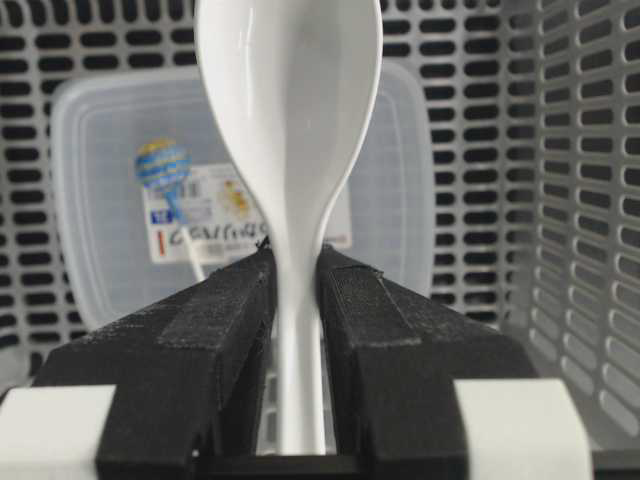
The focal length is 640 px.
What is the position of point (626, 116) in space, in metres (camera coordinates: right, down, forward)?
(0.159, -0.060, 0.316)

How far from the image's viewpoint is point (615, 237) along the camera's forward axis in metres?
0.329

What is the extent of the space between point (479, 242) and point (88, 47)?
281 millimetres

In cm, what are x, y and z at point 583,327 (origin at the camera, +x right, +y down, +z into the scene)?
(15.9, 5.3, 36.6)

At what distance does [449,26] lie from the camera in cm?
41.1

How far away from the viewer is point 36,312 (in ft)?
1.313

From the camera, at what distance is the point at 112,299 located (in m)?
0.367

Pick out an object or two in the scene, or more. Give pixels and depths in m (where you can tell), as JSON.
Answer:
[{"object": "glossy white chinese spoon", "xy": [291, 110]}, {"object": "clear lidded food container", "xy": [89, 200]}, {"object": "blue-wrapped lollipop", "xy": [163, 165], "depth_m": 0.328}]

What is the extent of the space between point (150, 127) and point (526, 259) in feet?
0.846

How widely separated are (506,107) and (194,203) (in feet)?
0.699

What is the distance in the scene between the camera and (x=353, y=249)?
36.4cm

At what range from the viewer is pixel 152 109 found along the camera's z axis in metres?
0.351

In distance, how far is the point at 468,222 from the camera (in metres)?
0.437

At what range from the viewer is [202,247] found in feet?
1.180
